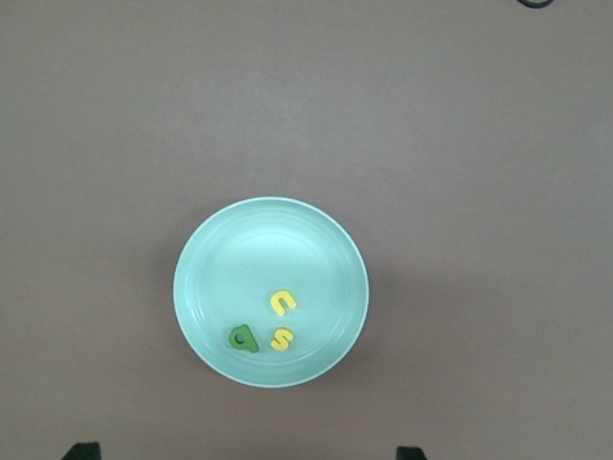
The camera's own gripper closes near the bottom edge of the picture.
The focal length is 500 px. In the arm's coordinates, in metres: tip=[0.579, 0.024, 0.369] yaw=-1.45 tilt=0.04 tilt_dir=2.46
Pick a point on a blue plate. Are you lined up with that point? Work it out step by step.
Blue plate: pixel (270, 278)
Spot straight below the gripper: (283, 283)
Error right in the image ≈ -0.014 m
Error up in the image ≈ 0.005 m
Image right, in the arm's axes = (cos(yaw), sin(yaw)) = (cos(-1.45), sin(-1.45)) = (0.121, -0.993)
Image up, in the arm's axes = (-sin(yaw), cos(yaw)) = (0.993, 0.121)
Move = error right × image right + error up × image up = -0.014 × (0.121, -0.993) + 0.005 × (0.993, 0.121) = (0.003, 0.015) m
New position = tip + move = (0.579, 0.024) + (0.003, 0.015) = (0.582, 0.039) m
Distance to move = √(0.003² + 0.015²) = 0.015 m
Lined up (within 0.02 m)? 0.015 < 0.02, so yes
